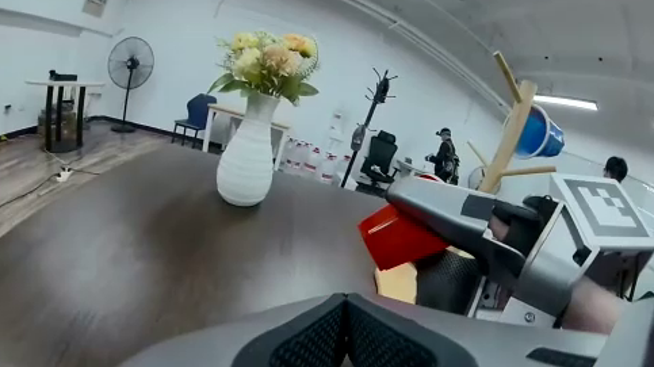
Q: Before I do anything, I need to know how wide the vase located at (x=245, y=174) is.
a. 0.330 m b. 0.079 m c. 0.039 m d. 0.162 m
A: b
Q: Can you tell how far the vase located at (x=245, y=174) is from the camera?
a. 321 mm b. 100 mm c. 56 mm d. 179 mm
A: a
